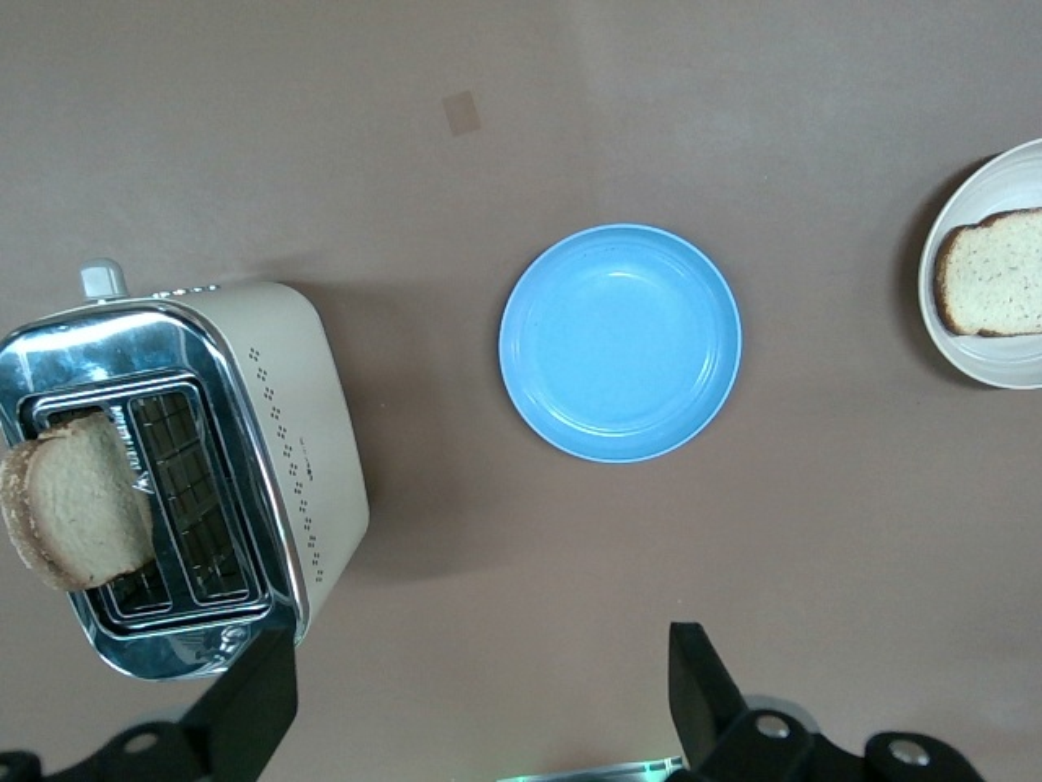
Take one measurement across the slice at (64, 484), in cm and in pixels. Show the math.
Actual span: about 9.7 cm
Edge pixels: (42, 432), (105, 582)
Span in pixels = sqrt((105 - 42)^2 + (582 - 432)^2) = 163 px
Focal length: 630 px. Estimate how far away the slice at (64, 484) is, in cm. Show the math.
Distance from the camera = focal length * actual span / span in pixels = 630 * 9.7 / 163 = 37.5 cm
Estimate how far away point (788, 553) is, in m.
0.589
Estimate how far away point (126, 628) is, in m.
0.411
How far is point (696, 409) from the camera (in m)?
0.543
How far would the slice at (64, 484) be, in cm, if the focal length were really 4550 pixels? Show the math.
Distance from the camera = focal length * actual span / span in pixels = 4550 * 9.7 / 163 = 270.8 cm
